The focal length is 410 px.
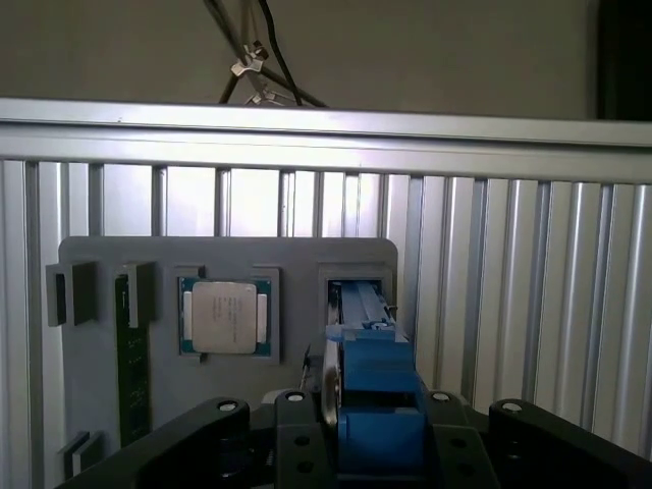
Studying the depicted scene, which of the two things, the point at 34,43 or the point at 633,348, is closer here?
the point at 633,348

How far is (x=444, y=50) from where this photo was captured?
1060 mm

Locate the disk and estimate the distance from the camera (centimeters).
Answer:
[372, 372], 11.6 centimeters

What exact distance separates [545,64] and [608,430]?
3.547 feet

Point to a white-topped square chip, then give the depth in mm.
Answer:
(225, 317), 235 mm

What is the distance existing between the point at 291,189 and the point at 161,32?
1068 mm

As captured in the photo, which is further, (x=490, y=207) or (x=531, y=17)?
(x=531, y=17)

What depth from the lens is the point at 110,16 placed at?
3.512ft

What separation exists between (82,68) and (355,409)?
1.293 metres

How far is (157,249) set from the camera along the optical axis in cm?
24.4

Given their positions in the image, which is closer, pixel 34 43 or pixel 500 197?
pixel 500 197

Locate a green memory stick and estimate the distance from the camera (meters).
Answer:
(127, 357), 0.227 meters

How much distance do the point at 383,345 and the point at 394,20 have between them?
1.141 meters

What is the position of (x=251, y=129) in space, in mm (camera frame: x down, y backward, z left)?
(-75, -250, 46)

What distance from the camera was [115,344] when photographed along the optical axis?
0.714ft

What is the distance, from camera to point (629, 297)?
10.17 inches

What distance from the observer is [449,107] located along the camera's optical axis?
3.478 feet

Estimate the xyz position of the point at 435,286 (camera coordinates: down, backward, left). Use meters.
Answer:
(0.023, -0.255, -0.069)

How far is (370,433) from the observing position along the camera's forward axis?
0.342 ft

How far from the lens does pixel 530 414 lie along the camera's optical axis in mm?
108
